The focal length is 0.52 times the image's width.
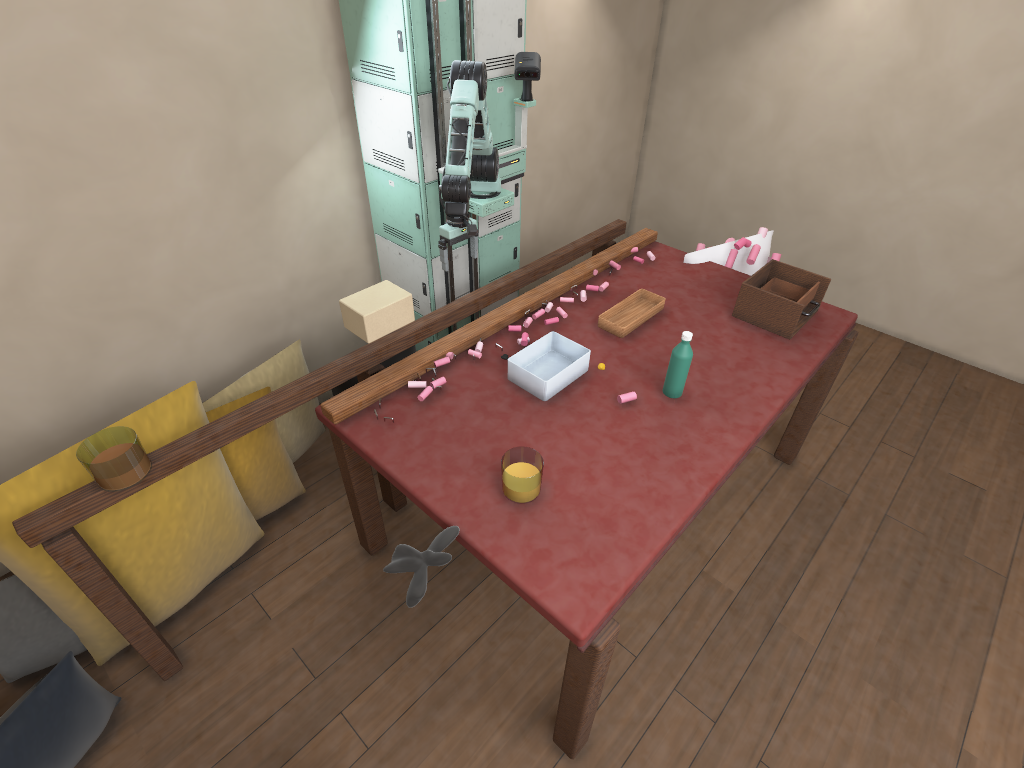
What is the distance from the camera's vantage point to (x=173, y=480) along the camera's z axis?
1578 mm

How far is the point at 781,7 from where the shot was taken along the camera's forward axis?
2.914 metres

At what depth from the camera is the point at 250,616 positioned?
1.893 metres

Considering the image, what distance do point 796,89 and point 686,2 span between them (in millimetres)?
835

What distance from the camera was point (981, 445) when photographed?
258.5 cm

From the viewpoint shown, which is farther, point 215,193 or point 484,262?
point 484,262

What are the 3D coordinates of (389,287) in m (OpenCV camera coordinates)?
(-0.382, -0.301, 1.719)

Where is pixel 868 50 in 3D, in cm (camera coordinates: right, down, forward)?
(177.8, -166.3, 275.0)

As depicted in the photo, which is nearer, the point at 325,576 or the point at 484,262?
the point at 325,576

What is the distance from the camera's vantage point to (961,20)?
2.480m

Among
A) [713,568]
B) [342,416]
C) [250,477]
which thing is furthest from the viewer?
[713,568]

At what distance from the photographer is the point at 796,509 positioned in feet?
7.484

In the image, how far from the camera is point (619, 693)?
1721 millimetres

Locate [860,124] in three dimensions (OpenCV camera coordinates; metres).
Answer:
(1.840, -1.370, 2.911)

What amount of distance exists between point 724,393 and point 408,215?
1.354 metres

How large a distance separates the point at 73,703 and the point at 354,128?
2.086 meters

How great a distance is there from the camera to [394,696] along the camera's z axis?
5.591ft

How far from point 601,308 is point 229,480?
1418 millimetres

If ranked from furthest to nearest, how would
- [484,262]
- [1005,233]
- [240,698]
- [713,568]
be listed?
[1005,233], [484,262], [713,568], [240,698]

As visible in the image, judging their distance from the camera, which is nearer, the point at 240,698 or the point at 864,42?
the point at 240,698

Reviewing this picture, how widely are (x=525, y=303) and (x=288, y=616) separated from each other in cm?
136.8

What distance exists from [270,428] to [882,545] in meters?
2.362

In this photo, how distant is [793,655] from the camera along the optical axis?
182.0 cm
